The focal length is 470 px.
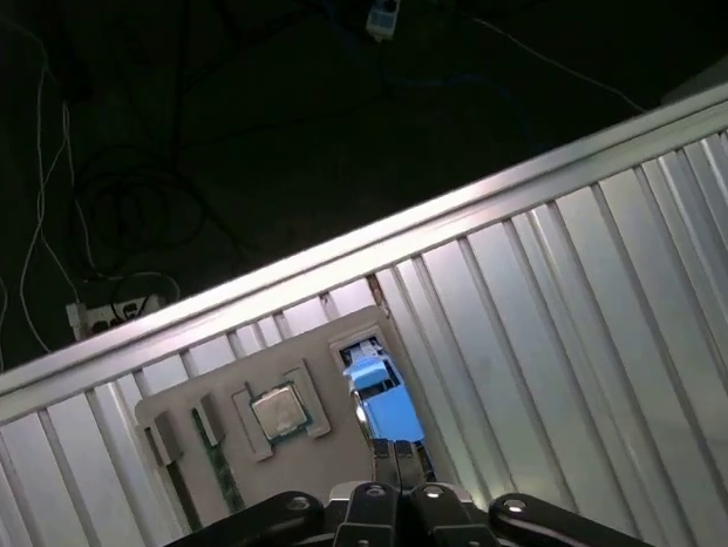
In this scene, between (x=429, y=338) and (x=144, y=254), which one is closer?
(x=429, y=338)

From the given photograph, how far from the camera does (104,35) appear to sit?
1.208 m

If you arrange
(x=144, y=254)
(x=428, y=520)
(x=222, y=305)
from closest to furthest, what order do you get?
(x=428, y=520) → (x=222, y=305) → (x=144, y=254)

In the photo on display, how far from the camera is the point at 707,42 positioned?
1.296 meters

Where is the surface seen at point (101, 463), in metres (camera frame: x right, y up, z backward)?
(-0.206, -0.148, -0.355)

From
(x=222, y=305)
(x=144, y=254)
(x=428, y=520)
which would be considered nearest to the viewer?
(x=428, y=520)

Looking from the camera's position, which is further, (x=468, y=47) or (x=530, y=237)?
(x=468, y=47)

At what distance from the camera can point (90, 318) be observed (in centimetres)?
115.7

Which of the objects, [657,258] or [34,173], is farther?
[34,173]

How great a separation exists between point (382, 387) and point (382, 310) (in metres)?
0.156

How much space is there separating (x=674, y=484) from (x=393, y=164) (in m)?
0.986

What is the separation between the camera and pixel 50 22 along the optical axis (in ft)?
3.959

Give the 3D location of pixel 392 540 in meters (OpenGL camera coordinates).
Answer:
(0.005, -0.051, -0.088)

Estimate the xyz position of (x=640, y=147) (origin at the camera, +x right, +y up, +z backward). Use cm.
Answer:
(23.1, 10.5, -38.7)

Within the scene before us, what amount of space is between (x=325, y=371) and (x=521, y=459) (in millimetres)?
173

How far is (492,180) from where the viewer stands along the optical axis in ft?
1.244

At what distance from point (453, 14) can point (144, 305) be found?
111.7 centimetres

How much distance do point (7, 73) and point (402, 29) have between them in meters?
1.047

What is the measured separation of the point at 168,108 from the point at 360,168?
52.7 cm

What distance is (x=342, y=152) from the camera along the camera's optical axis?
1.223m

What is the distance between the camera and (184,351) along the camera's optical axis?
365 mm

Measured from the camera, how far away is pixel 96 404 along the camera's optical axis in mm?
360

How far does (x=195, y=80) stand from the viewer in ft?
3.968
